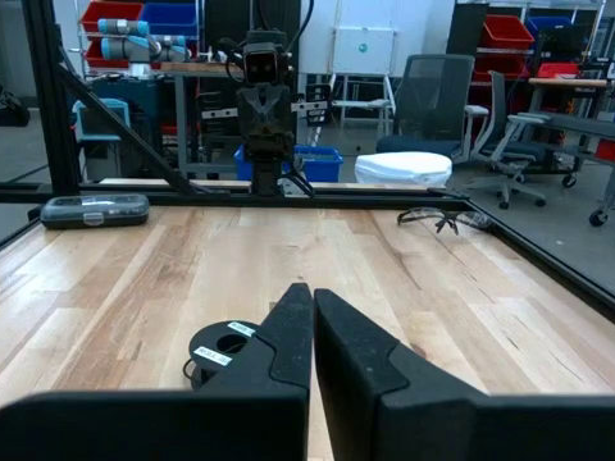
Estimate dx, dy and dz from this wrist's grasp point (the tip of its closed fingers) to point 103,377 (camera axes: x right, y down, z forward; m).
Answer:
(-0.168, 0.100, 0.213)

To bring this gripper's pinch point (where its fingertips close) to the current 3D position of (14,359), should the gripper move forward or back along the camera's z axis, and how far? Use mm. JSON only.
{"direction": "forward", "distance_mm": 223}

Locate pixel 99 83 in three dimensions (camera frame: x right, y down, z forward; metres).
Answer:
(-1.181, -0.832, 2.251)

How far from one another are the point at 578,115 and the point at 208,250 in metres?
4.145

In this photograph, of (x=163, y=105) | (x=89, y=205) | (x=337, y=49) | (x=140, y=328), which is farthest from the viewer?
(x=337, y=49)

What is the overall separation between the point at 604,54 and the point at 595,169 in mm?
1193

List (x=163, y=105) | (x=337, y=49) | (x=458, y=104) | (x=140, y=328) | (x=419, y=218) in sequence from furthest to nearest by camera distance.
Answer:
(x=337, y=49) → (x=458, y=104) → (x=163, y=105) → (x=419, y=218) → (x=140, y=328)

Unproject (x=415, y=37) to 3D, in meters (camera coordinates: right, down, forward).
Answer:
(1.206, -2.173, 4.770)

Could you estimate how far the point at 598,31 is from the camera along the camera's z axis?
4.503 metres

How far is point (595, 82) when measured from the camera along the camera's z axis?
10.488ft

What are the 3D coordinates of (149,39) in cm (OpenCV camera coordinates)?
(-92.1, -111.2, 233.0)

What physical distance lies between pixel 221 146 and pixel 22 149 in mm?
2634

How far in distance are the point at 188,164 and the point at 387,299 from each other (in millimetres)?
2329

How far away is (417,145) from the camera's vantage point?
9.389ft

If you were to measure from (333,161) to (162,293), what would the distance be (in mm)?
1753

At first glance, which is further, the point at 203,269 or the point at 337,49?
the point at 337,49

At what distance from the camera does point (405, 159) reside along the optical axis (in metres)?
1.936

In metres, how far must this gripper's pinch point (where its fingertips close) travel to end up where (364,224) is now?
0.588

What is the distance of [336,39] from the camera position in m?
4.620

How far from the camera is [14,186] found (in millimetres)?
732

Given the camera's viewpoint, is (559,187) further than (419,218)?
Yes

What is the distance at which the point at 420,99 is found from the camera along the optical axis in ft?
9.945

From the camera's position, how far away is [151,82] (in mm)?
2299

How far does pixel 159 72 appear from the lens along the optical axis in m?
2.299

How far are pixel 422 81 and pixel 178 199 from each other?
8.872ft

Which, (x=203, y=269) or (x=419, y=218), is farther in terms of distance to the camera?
(x=419, y=218)

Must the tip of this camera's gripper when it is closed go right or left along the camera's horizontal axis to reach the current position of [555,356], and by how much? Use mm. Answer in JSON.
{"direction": "right", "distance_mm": 225}
